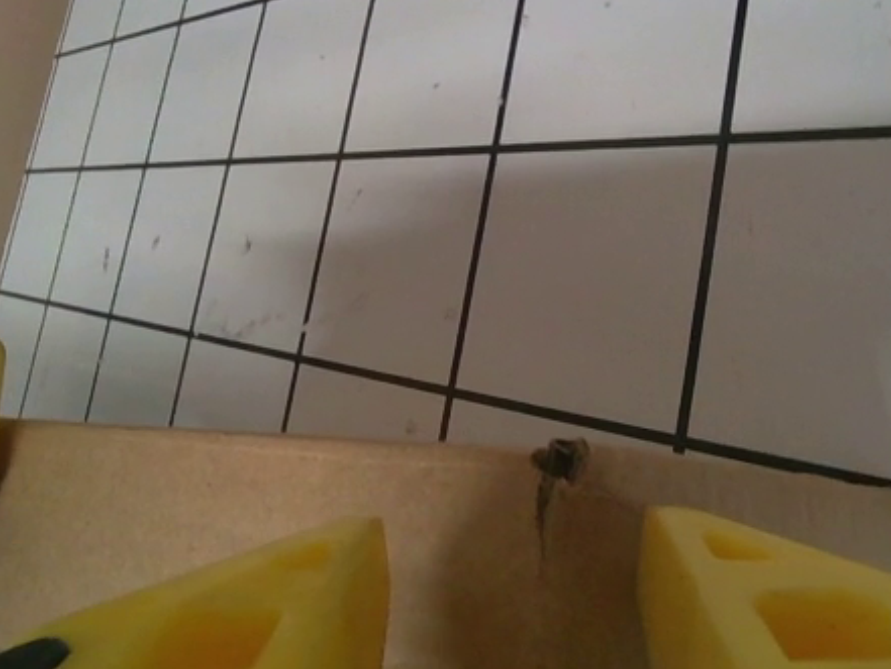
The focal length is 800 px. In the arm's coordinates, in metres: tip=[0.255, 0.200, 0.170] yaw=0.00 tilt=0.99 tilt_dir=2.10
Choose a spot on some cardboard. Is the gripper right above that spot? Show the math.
Cardboard: pixel (518, 637)
Going straight down, the gripper lands at: (521, 555)
Gap right in the picture ≈ 0.000 m
Gap up in the picture ≈ -0.009 m
Picture right, in the arm's axes = (cos(yaw), sin(yaw)) = (cos(0.00), sin(0.00)) = (1.000, 0.000)
Picture up, in the arm's axes = (-sin(yaw), cos(yaw)) = (0.000, 1.000)
Move = gap right × picture right + gap up × picture up = 0.000 × (1.000, 0.000) + (-0.009) × (0.000, 1.000) = (0.000, -0.009) m
Goal = tip + move = (0.255, 0.200) + (0.000, -0.009) = (0.255, 0.191) m
Distance to move = √(0.000² + (-0.009)²) = 0.009 m
Lined up (within 0.02 m)? 0.009 < 0.02, so yes
